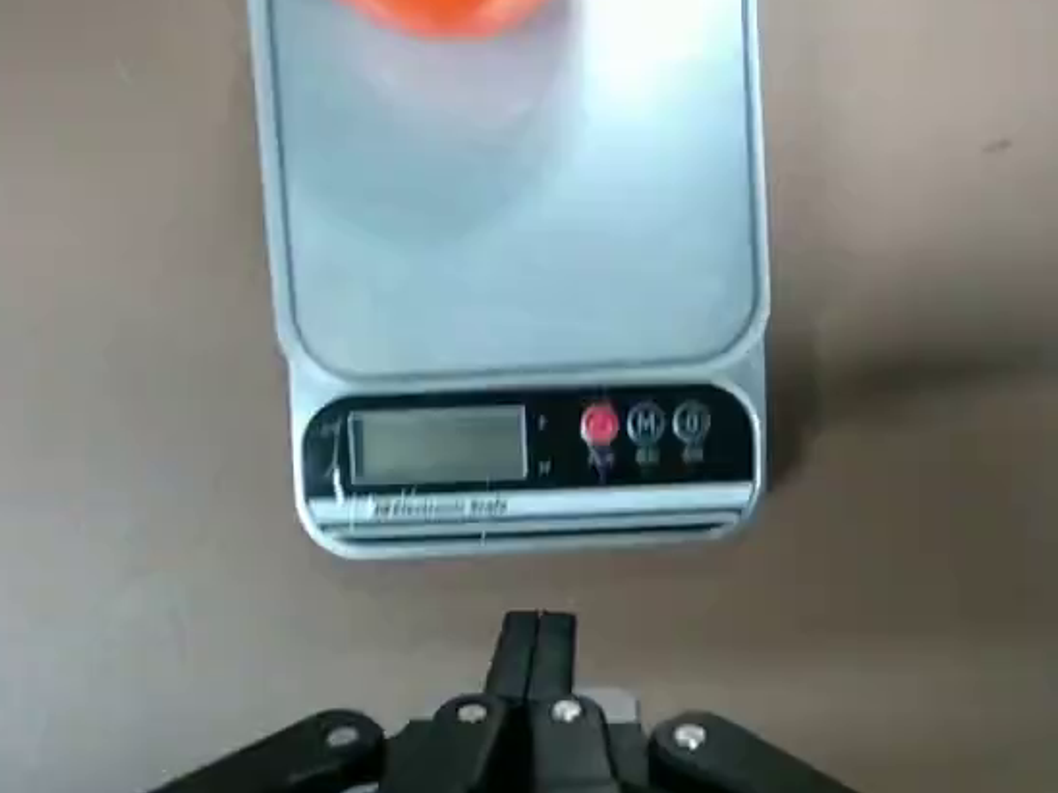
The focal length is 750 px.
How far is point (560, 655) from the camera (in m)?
0.132
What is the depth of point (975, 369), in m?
0.263
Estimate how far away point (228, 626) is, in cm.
25.7
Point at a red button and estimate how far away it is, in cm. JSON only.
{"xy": [599, 427], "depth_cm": 24.1}
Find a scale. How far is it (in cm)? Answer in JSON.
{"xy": [516, 220], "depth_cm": 22.1}
